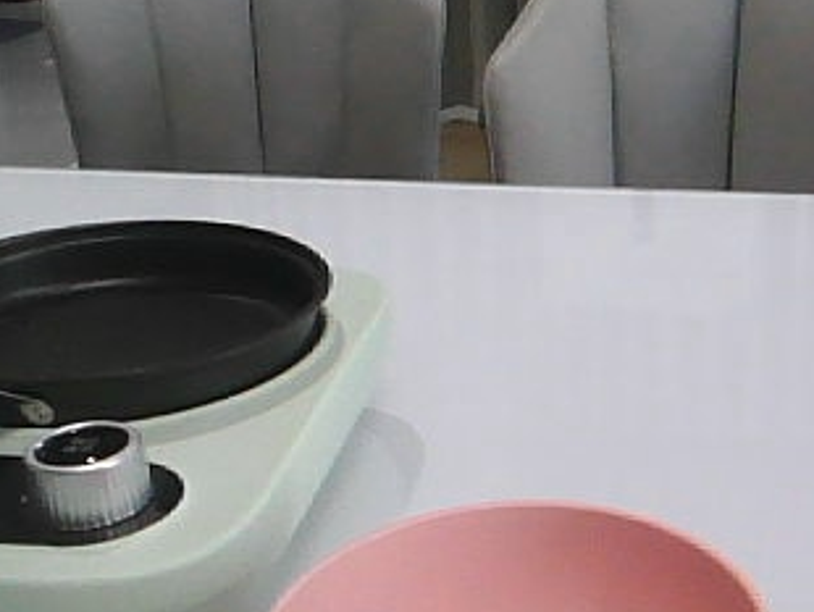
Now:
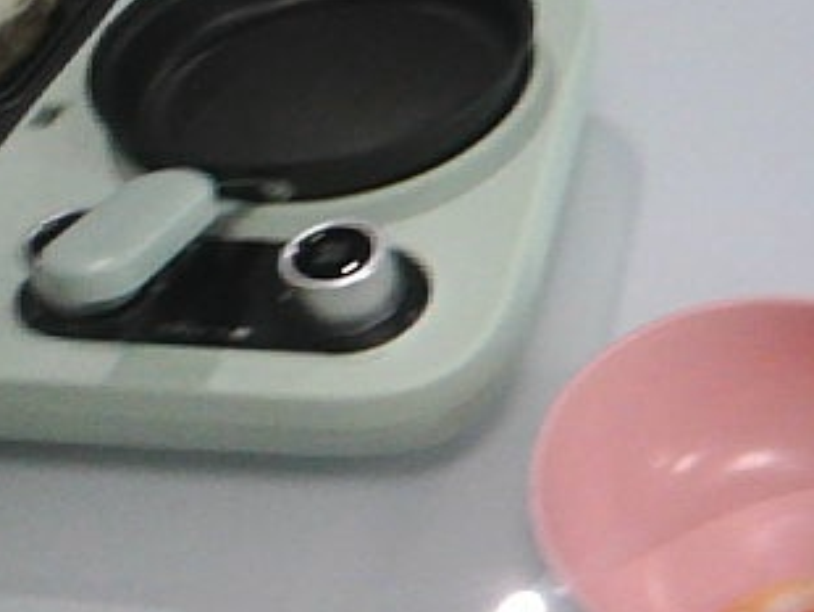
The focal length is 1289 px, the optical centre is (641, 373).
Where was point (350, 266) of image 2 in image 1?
[96, 458]
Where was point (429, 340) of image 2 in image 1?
[166, 535]
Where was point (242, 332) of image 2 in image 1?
out of view
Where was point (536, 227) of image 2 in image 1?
[302, 459]
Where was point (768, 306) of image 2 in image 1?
[522, 513]
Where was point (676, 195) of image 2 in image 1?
[455, 478]
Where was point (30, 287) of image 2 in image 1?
out of view
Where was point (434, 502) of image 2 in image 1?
out of view
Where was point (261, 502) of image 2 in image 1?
out of view
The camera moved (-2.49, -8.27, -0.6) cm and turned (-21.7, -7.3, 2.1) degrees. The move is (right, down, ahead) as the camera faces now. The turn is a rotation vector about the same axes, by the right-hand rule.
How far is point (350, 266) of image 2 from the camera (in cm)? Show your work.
Match in image 1: (96, 458)
Lens distortion: small
Without the rotation = (96, 458) rotated by (21.7, 7.3, -2.1) degrees = (257, -19)
Disparity in y = -19 − 266 = -285 px
Pixels from centre = -19 − 373 = -392 px
Depth = (focal length × move down − pixels from centre × move ahead) ÷ disparity = (1289 × (-8.27) − (-392) × (-0.6)) ÷ (-285) = (-10660.03 − 235.2) ÷ (-285) = -10895.23 ÷ (-285) = 38.2 cm
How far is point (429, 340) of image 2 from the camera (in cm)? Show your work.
Match in image 1: (166, 535)
Lens distortion: small
Without the rotation = (166, 535) rotated by (21.7, 7.3, -2.1) degrees = (336, 56)
Disparity in y = 56 − 340 = -284 px
Pixels from centre = 56 − 373 = -317 px
Depth = (focal length × move down − pixels from centre × move ahead) ÷ disparity = (1289 × (-8.27) − (-317) × (-0.6)) ÷ (-284) = (-10660.03 − 190.2) ÷ (-284) = -10850.23 ÷ (-284) = 38.2 cm
